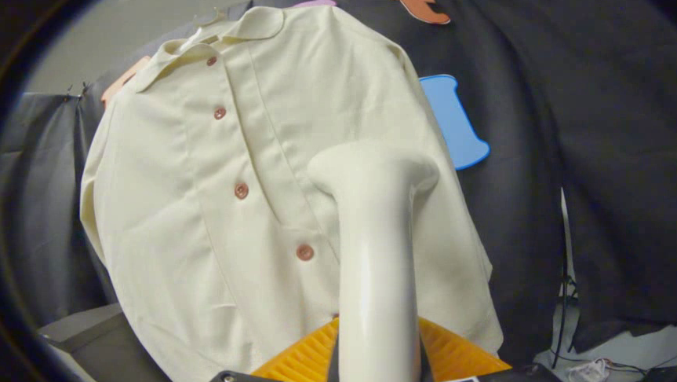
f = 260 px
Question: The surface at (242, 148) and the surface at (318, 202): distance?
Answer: 3.8 in

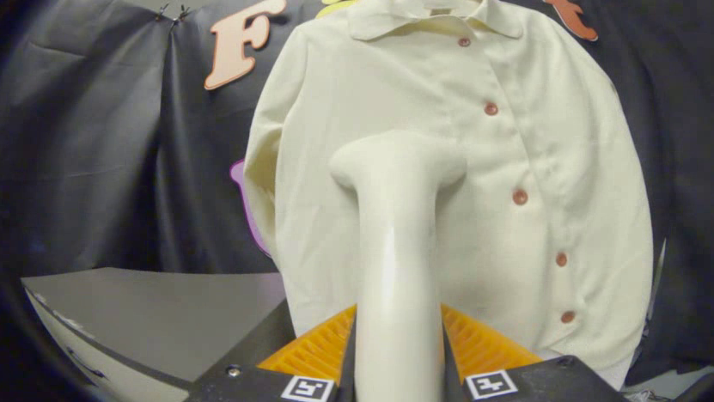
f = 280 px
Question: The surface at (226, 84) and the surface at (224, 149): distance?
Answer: 8.0 in

